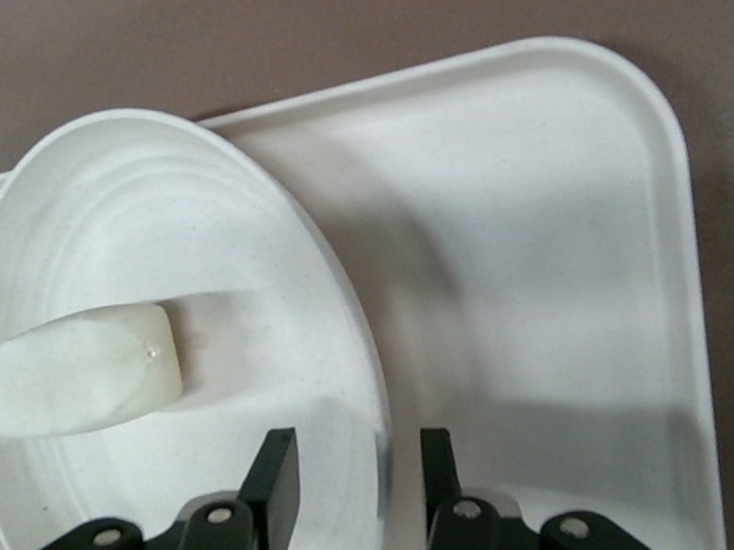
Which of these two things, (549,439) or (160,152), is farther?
(160,152)

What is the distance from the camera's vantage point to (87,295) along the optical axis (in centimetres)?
24.7

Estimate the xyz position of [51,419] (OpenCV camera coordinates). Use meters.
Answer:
(-0.095, 0.043, 0.192)

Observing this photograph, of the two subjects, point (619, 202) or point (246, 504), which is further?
point (619, 202)

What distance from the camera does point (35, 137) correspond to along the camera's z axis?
10.60 inches

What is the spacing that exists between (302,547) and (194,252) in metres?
0.106

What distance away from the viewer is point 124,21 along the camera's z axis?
234 millimetres

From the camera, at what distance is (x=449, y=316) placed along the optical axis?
174 millimetres

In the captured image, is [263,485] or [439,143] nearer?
[263,485]

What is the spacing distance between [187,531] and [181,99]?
0.158 m

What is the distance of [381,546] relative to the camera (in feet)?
0.600

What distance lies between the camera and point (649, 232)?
144mm

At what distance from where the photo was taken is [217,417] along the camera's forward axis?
0.731 feet

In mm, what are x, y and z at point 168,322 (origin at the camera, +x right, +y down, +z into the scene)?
(-66, 16, 211)

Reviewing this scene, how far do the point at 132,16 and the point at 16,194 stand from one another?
0.079 m

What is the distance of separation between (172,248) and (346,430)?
3.58 inches

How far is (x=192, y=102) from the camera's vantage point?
0.722ft
